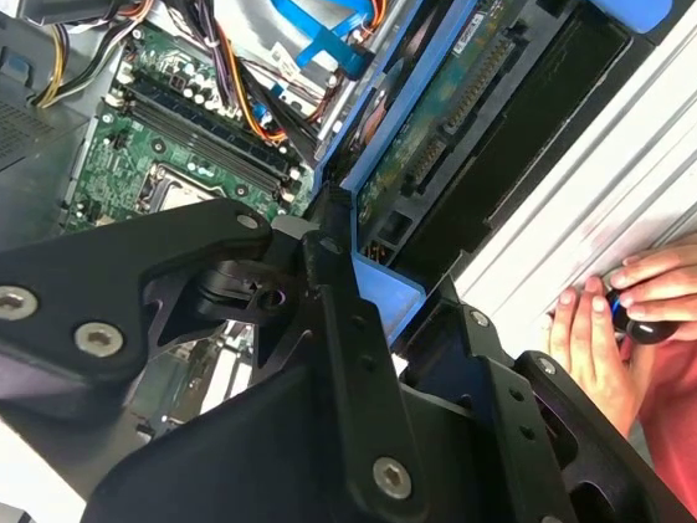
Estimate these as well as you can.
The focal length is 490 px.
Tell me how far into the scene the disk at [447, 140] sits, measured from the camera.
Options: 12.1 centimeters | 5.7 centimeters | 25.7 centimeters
12.1 centimeters
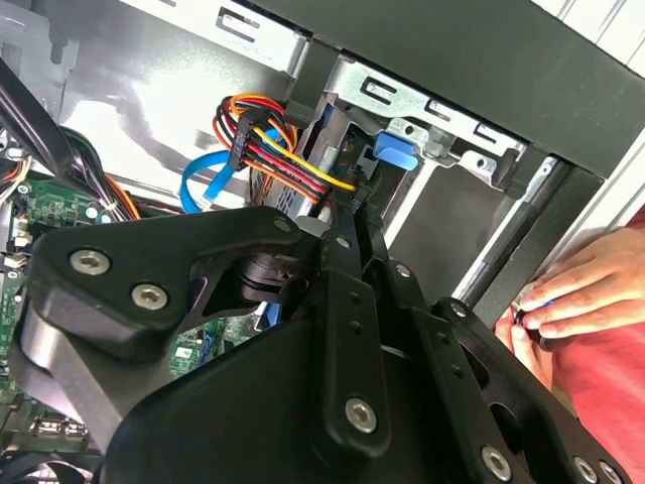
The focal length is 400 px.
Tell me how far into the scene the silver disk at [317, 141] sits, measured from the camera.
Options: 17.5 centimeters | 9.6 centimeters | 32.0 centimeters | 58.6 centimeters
17.5 centimeters
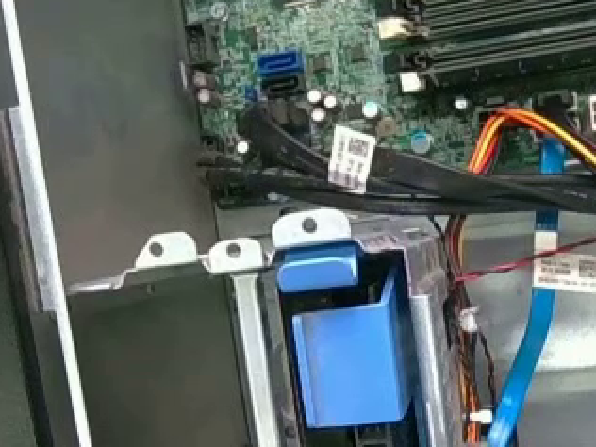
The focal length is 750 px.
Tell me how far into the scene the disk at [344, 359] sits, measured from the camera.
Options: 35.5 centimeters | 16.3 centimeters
16.3 centimeters
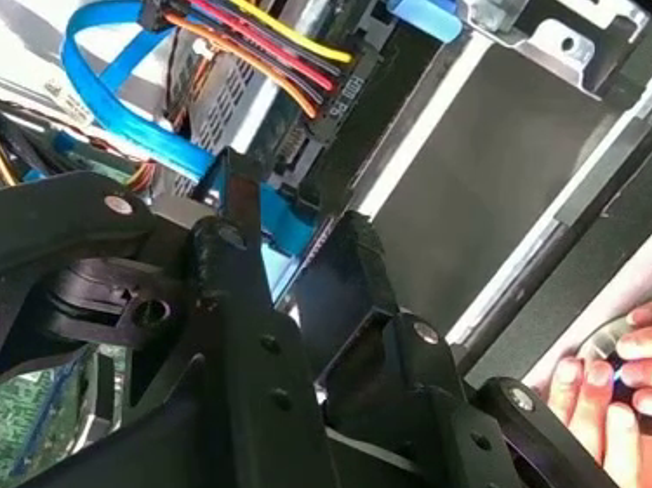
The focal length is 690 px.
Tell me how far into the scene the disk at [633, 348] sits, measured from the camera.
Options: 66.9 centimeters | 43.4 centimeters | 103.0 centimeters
43.4 centimeters
